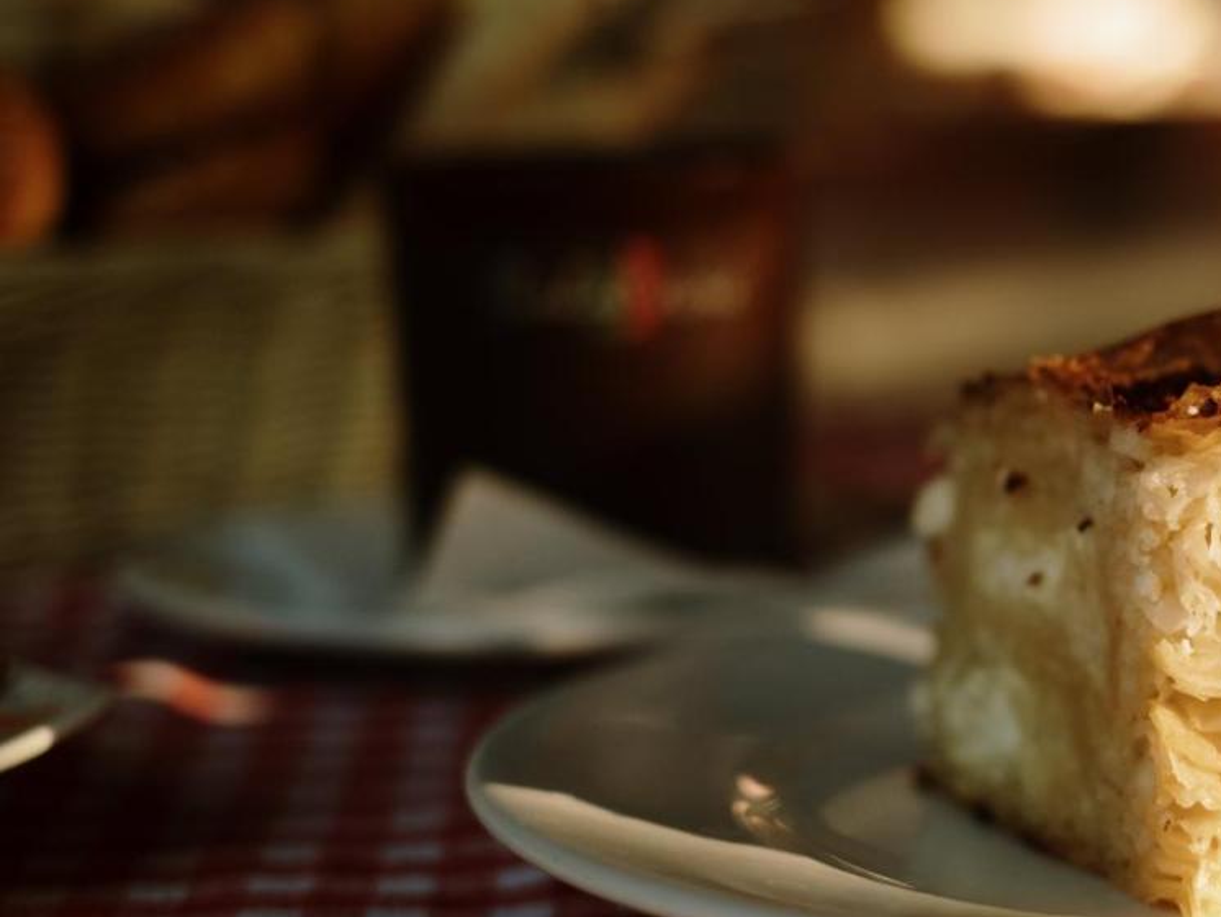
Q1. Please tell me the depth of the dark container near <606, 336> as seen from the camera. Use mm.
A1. 557 mm

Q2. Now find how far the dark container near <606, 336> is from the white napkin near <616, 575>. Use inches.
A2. 1.6 in

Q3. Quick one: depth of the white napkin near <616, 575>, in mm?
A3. 555 mm

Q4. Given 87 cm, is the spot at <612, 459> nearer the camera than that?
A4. yes

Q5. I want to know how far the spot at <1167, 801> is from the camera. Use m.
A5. 0.422 m

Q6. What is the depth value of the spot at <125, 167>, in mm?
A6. 624 mm

